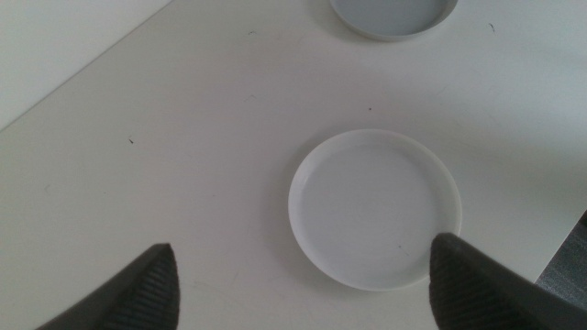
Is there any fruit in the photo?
No, there's no fruit.
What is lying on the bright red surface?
The surface isn't red; it's pale grey or white.
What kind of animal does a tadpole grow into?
A frog or toad.
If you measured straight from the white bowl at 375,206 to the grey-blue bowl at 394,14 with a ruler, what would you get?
roughly 30.5 cm
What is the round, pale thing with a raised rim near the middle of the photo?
A shallow bowl or dish.
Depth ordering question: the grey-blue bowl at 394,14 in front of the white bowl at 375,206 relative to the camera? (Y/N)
N
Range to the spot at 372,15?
Its depth is about 60.5 cm.
